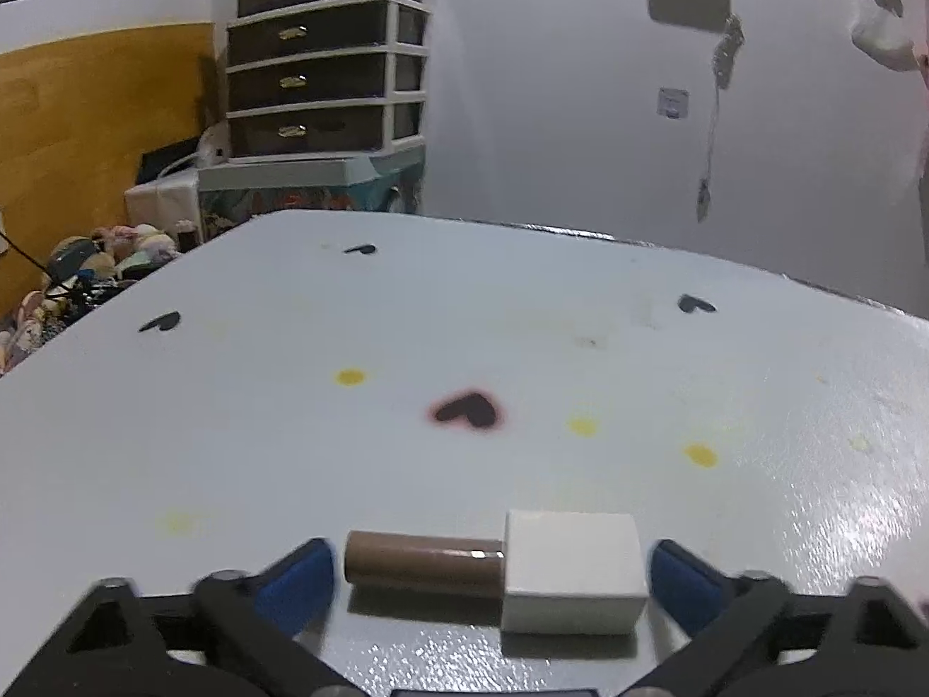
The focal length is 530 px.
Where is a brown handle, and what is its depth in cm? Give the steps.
Pixel: (378, 560)
Edge pixels: (344, 557), (502, 570)
Size in pixels = sqrt((502 - 344)^2 + (570 - 557)^2) = 159 px
True size: about 4.4 cm
Depth = focal length * true size / size in pixels = 530 * 4.4 / 159 = 14.7 cm
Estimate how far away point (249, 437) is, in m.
0.20
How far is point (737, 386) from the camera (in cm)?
25.6
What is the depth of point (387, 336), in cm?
27.7
